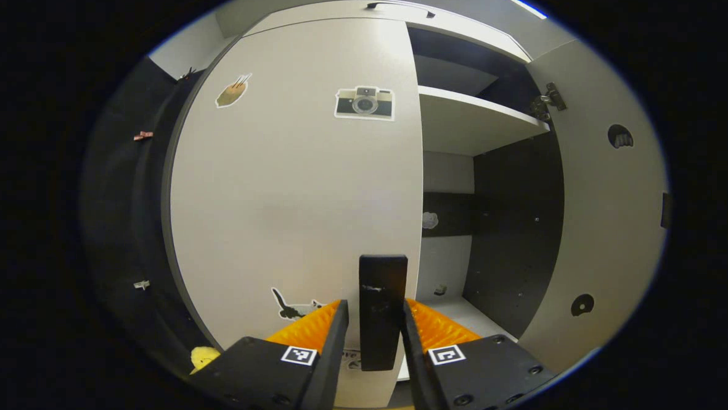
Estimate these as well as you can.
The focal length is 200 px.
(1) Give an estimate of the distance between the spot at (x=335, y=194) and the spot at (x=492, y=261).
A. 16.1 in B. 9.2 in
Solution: A
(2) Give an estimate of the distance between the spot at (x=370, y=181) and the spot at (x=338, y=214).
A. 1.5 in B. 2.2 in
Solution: A
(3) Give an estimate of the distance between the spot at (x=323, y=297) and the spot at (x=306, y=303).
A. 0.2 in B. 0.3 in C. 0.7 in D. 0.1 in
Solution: C
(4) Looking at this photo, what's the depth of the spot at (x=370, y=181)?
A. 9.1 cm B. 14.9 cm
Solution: B
